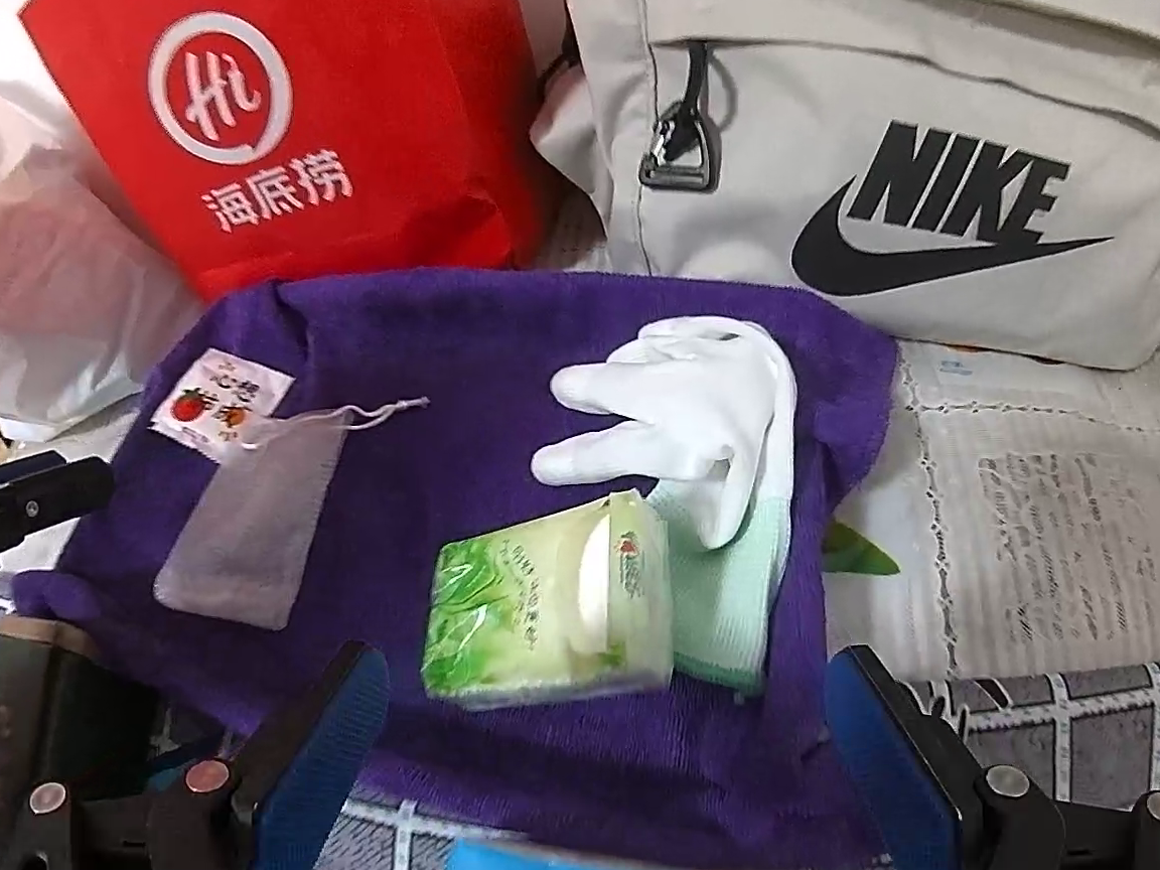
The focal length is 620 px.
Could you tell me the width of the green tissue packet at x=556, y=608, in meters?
Maybe 0.054 m.
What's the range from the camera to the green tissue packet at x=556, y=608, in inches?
6.6 in or so.
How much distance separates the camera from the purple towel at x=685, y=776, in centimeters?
It's about 16.7 cm away.
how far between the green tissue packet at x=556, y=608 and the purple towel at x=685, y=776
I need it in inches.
It's about 2.5 in.
